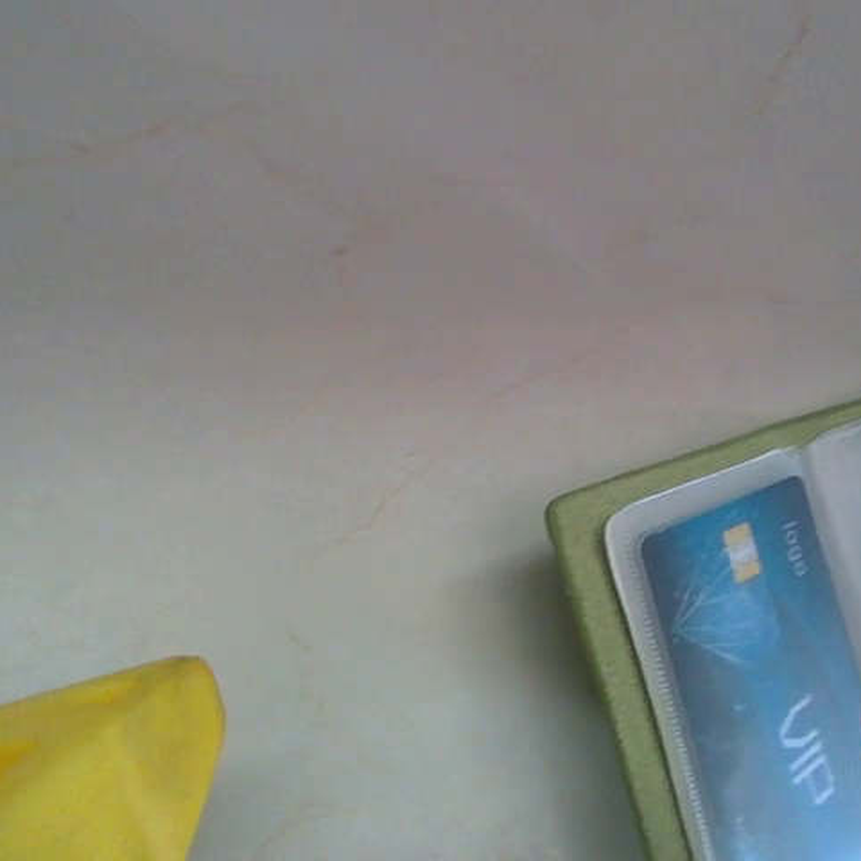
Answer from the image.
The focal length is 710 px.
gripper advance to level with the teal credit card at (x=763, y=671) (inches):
1.5
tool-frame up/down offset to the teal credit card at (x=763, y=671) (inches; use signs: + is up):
-1.3
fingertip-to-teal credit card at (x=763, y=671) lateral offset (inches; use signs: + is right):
+1.8
